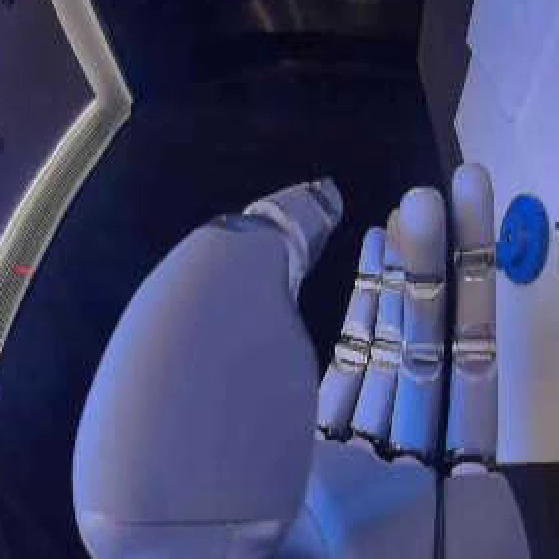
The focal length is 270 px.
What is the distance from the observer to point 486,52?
0.670 ft

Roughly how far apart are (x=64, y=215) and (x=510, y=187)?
63.89 inches

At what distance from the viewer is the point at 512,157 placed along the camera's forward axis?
7.07 inches

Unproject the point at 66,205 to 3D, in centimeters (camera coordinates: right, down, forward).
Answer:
(-109.9, -30.5, 112.6)

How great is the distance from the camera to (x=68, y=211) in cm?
112.7

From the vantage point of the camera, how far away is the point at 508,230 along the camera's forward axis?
0.168 meters

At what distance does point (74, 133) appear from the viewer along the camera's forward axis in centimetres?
116.3

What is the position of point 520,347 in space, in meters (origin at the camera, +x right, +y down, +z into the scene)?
(0.201, 0.046, 0.167)

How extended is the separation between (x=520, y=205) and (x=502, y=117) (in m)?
0.092

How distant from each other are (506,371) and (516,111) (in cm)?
19.0

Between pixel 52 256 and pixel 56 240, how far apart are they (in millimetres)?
77

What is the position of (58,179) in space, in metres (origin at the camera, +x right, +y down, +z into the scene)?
(-1.147, -0.412, 1.096)

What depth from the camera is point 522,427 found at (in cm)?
14.7

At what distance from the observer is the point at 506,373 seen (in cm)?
18.4

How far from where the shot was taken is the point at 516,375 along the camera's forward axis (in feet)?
0.551

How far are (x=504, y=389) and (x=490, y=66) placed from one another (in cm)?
26.9

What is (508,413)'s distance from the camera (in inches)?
6.67
